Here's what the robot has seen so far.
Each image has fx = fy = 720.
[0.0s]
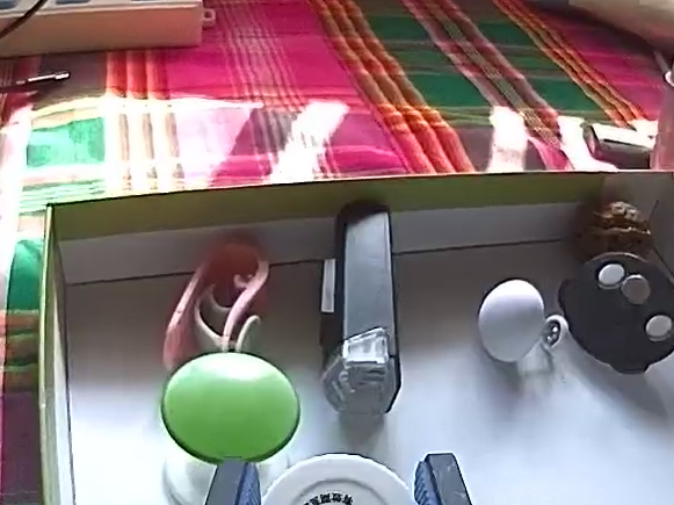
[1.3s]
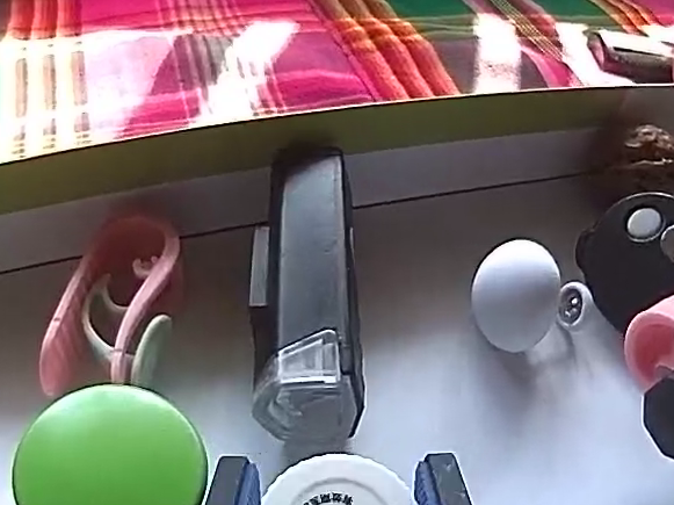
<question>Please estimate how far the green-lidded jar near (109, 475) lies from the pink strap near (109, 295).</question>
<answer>5.3 centimetres</answer>
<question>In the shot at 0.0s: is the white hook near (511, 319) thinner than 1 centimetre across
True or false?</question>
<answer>false</answer>
